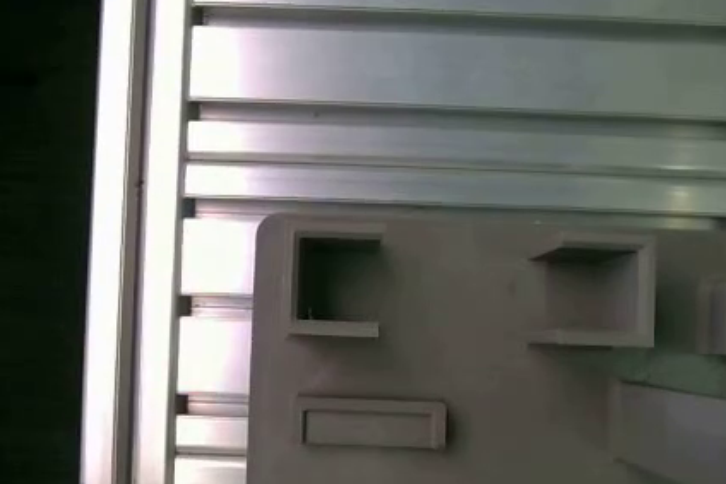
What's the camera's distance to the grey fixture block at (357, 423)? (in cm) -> About 25.7 cm
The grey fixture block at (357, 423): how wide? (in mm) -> About 18 mm
